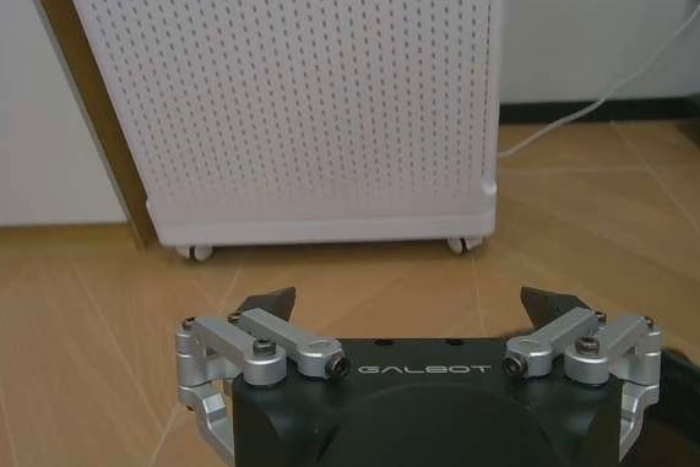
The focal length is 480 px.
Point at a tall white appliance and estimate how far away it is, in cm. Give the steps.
Location: (293, 38)
Edge pixels: (102, 71), (499, 71)
Apparent span = 499 - 102 = 397 px
Physical span: about 53.8 cm
Depth = focal length * physical span / apparent span = 480 * 53.8 / 397 = 65.0 cm
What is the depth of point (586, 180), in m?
1.002
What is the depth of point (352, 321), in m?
0.725
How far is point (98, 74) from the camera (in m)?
0.752
